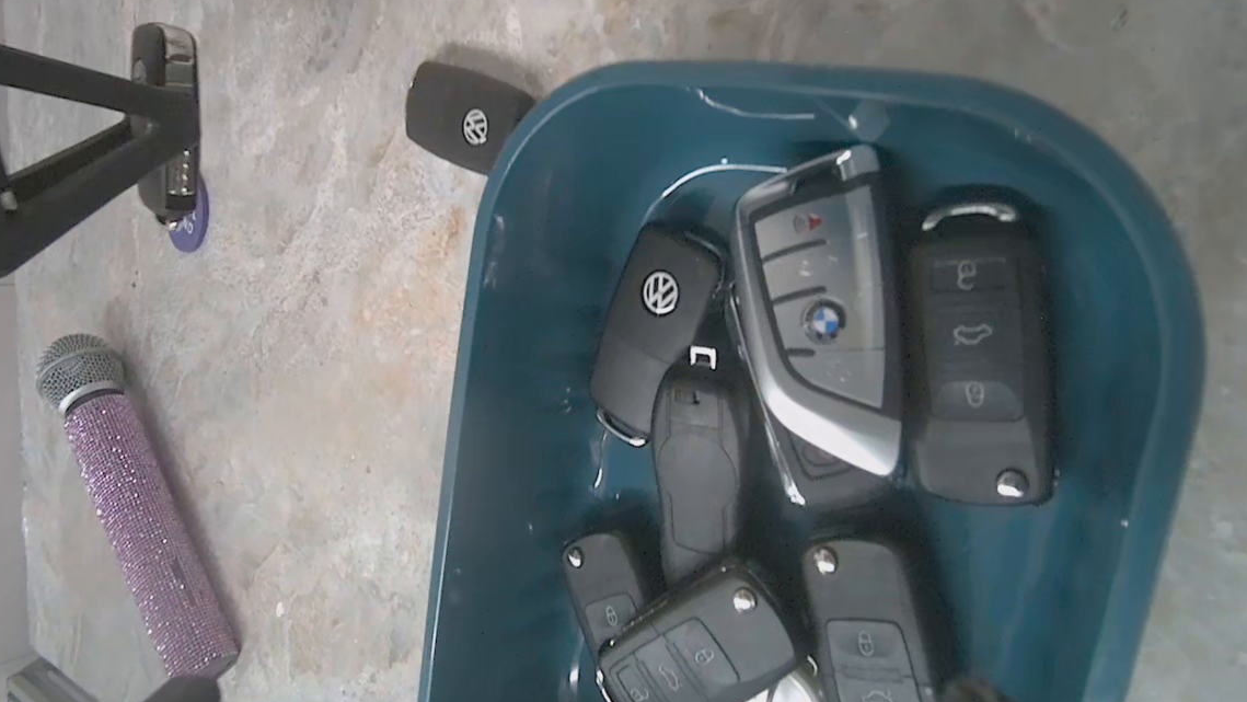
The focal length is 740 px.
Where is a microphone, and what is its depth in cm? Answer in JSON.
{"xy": [81, 369], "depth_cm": 50.0}
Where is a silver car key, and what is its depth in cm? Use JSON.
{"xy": [811, 218], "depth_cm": 19.7}
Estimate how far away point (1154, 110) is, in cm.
17.4
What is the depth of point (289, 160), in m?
0.399
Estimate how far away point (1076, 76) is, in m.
0.183
